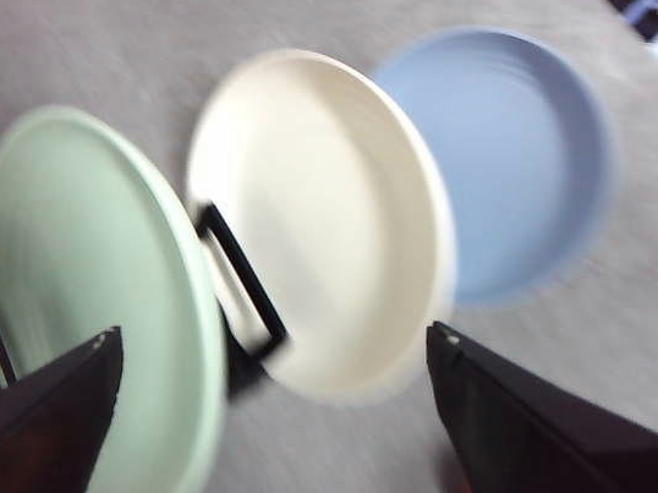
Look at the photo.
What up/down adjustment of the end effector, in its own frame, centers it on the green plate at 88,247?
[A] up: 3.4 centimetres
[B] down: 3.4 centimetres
B
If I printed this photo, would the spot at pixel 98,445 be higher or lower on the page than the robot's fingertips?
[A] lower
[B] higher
A
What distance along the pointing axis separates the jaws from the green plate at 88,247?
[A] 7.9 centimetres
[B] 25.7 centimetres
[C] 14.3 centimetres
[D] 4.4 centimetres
C
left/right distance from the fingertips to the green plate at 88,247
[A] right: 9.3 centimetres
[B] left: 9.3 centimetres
B
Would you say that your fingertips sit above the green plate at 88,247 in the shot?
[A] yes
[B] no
B
